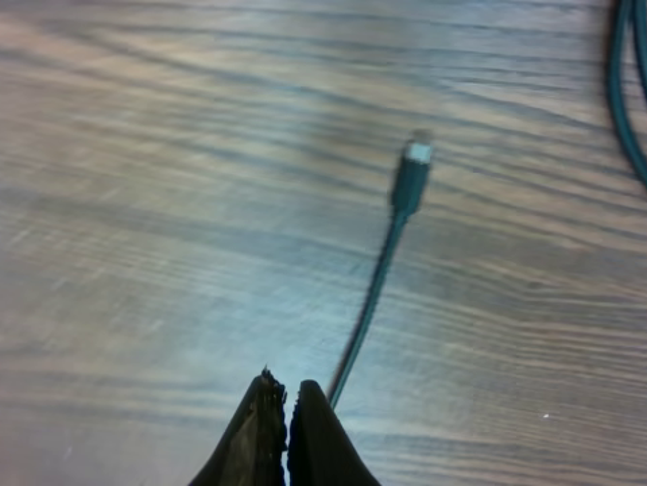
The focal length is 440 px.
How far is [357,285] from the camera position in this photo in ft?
0.647

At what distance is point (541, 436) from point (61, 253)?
0.829ft

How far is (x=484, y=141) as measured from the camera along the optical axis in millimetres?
168

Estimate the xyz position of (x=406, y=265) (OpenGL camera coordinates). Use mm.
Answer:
(35, -10, -191)

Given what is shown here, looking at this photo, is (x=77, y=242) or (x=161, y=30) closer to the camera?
(x=161, y=30)

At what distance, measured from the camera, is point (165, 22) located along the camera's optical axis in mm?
159

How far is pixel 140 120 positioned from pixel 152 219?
4.3 cm

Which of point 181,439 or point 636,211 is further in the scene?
point 181,439

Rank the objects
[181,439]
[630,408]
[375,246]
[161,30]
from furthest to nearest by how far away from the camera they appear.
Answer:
[181,439]
[630,408]
[375,246]
[161,30]

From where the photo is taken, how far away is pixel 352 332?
0.208 m

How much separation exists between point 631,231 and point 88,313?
0.248m

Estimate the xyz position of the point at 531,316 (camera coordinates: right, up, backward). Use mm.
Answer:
(90, -32, -196)

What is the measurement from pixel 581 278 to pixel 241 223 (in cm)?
14.4

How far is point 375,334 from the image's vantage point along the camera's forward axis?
207 mm

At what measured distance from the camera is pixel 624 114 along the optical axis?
0.158m

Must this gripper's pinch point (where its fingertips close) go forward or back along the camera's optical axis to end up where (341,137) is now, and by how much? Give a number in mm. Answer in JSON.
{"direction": "forward", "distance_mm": 77}

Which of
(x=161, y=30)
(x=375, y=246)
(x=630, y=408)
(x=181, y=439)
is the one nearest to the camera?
(x=161, y=30)

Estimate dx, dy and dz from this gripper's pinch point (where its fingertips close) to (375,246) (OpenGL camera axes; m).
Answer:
(0.028, 0.033, -0.094)

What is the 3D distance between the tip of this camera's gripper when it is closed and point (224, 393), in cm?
15.1

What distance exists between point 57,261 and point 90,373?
69 mm

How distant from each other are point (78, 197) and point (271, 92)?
0.102 m

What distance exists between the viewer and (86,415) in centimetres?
24.7

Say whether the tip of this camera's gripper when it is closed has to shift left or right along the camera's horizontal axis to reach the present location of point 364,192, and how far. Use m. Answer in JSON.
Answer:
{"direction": "right", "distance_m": 0.023}

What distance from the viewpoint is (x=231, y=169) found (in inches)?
7.10

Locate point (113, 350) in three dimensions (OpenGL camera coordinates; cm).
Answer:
(-11.2, -5.7, -22.6)

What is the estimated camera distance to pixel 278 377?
0.222 metres

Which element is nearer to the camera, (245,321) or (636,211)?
(636,211)
